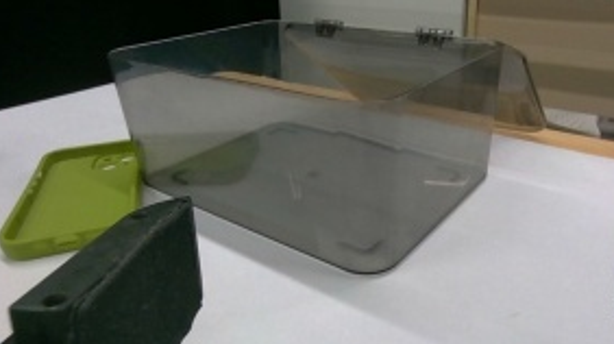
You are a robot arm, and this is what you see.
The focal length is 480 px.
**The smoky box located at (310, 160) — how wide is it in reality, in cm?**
25.5 centimeters

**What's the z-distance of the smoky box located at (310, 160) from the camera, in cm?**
23.8 centimeters

